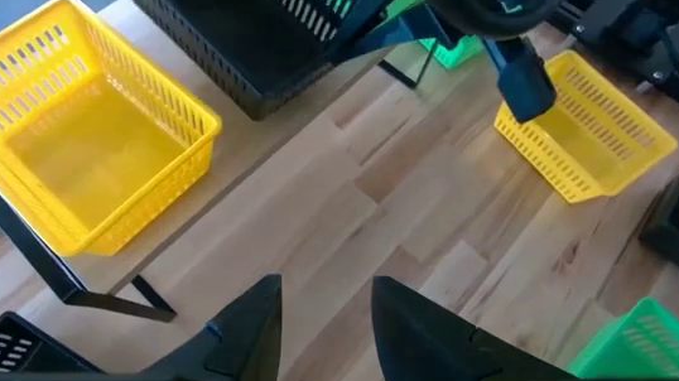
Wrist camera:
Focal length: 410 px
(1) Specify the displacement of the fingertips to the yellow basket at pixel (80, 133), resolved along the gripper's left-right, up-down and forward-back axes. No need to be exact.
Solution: Left 17 cm, up 2 cm, forward 21 cm
